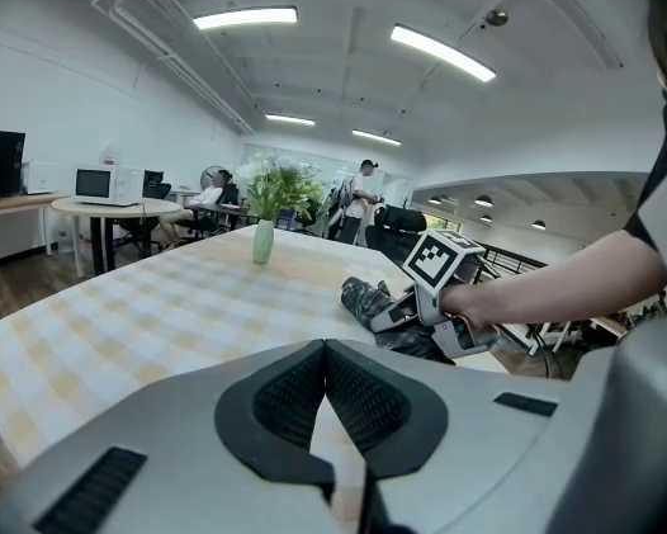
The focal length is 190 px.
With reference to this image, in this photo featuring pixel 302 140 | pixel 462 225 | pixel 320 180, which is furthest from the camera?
pixel 462 225

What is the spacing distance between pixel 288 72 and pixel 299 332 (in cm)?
447.2

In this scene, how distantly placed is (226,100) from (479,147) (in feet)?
16.104

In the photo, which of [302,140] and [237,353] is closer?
[237,353]

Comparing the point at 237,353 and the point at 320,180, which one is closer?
the point at 237,353

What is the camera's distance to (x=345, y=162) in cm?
443.8

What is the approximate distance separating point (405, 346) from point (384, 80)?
4.170m

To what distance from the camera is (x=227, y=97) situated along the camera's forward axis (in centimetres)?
260.8

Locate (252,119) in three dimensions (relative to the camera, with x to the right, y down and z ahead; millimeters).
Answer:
(-2043, -3738, 3810)

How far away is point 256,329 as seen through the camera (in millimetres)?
278

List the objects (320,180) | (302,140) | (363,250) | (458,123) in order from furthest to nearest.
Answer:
(302,140), (458,123), (363,250), (320,180)

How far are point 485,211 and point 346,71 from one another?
4.818 metres

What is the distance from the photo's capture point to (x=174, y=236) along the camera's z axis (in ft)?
6.444

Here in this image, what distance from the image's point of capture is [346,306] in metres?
0.401

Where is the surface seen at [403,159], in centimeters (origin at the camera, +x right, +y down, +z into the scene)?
(189.8, -281.2, 444.6)

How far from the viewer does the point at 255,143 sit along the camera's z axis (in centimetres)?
409.1

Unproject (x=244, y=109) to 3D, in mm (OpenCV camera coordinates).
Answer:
(-2058, -3621, 3301)

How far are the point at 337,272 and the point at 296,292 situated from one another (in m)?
0.221

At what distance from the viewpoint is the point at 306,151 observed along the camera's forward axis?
4277 millimetres

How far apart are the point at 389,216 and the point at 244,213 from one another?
4.696 ft

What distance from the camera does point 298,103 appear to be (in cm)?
360.7

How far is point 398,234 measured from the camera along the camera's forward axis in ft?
4.188

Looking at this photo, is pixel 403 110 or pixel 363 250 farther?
pixel 403 110
